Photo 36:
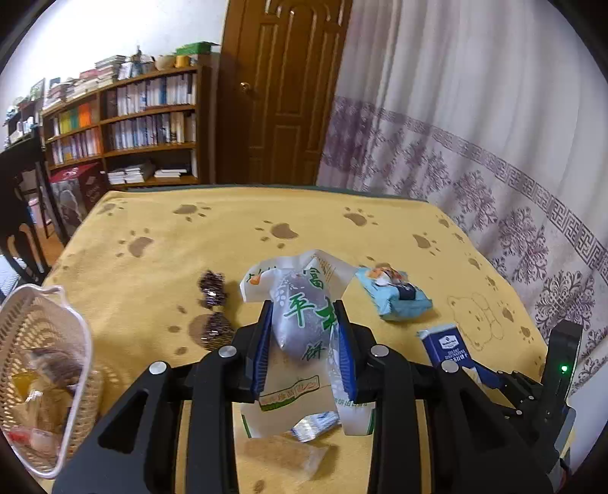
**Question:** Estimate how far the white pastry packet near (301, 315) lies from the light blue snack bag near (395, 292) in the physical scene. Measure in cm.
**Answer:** 16.3

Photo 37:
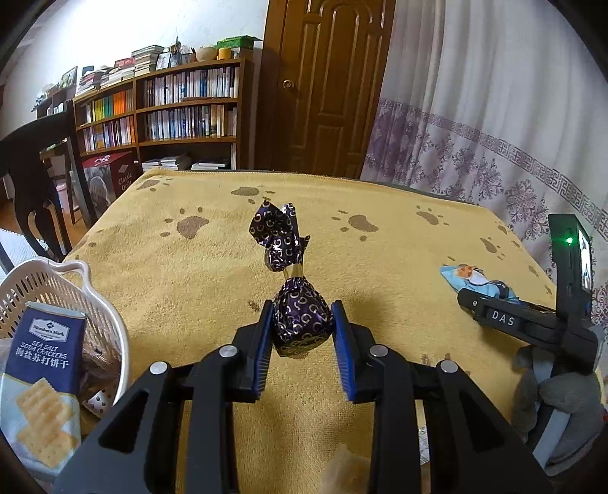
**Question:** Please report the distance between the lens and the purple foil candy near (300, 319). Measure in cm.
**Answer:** 10.3

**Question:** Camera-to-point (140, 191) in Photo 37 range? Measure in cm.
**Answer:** 29.0

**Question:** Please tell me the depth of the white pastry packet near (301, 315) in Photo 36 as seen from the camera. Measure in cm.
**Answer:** 10.3

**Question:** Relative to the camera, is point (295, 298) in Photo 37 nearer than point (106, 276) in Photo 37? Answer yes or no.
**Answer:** yes

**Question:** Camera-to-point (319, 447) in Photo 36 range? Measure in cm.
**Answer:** 14.4

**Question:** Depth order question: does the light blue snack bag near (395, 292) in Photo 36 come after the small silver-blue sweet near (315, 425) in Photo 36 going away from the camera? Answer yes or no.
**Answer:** yes

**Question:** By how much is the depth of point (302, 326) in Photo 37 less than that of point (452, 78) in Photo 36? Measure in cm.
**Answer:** 38.4

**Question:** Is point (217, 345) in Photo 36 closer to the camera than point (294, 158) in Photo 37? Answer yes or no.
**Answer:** yes

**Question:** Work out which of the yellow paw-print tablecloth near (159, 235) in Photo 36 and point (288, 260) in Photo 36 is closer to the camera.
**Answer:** point (288, 260) in Photo 36

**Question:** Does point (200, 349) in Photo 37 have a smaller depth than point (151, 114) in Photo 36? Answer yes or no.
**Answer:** yes

